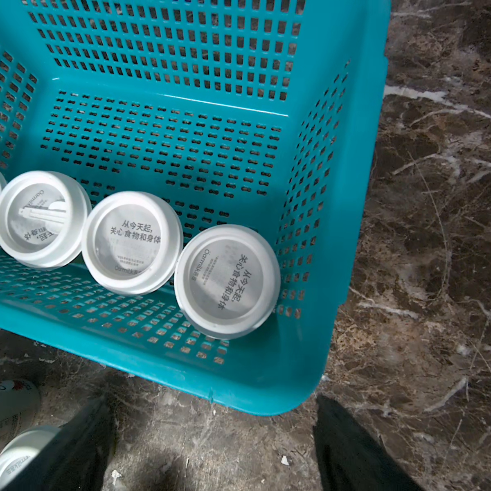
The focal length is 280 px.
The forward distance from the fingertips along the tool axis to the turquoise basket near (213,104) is 25 centimeters.
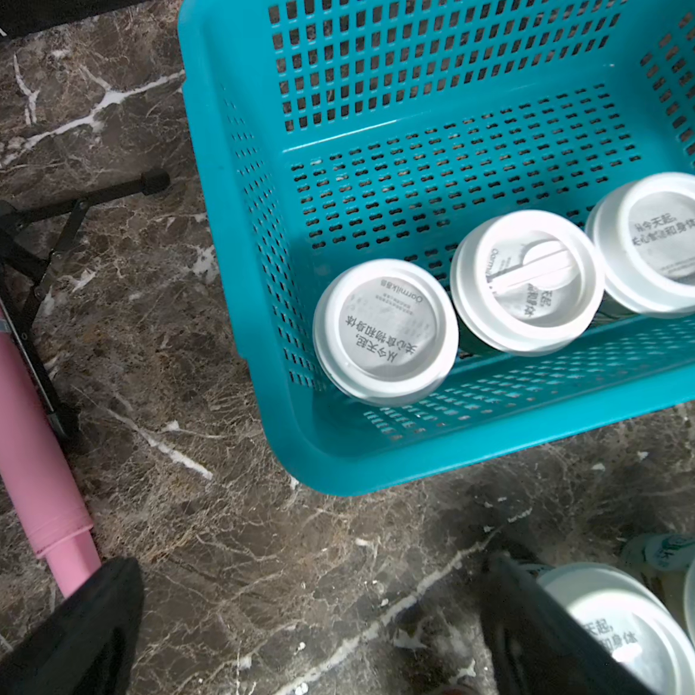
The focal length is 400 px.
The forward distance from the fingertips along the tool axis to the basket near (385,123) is 29 centimeters.
